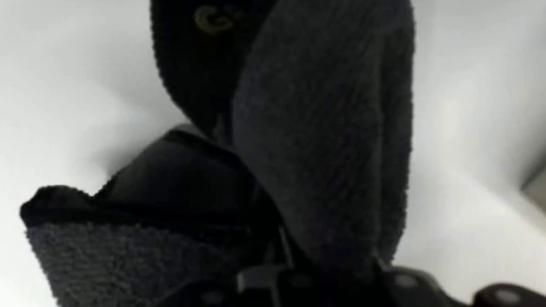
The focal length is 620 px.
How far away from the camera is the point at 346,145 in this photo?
131 mm

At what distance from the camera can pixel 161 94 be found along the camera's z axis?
26.3 centimetres

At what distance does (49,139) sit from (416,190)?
6.33 inches

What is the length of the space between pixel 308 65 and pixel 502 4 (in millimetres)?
140

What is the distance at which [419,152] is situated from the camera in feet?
0.838

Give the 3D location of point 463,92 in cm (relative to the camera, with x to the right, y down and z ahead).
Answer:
(7.2, -2.3, 25.0)

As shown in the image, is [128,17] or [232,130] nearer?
[232,130]

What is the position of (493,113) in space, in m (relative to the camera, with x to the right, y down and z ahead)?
(0.084, -0.015, 0.250)

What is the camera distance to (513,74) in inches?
9.73

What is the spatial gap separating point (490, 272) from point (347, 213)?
0.152m

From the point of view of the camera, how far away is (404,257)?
0.863 ft

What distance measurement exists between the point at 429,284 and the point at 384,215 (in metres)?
0.020

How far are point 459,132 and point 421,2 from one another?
2.06 inches

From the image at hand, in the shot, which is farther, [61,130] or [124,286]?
[61,130]

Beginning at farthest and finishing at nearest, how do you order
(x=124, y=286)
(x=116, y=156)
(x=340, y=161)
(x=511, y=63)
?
(x=116, y=156)
(x=511, y=63)
(x=124, y=286)
(x=340, y=161)

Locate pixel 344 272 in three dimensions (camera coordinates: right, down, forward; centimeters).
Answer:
(1.5, 2.5, 13.2)

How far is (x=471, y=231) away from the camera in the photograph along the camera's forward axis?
0.848 ft

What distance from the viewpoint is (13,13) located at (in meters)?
0.264

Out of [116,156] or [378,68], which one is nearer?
[378,68]

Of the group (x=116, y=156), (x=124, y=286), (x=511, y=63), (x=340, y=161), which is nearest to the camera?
(x=340, y=161)

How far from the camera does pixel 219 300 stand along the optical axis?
0.382 ft

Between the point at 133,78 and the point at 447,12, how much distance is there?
12.8 centimetres

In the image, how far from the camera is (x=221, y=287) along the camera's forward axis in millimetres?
121
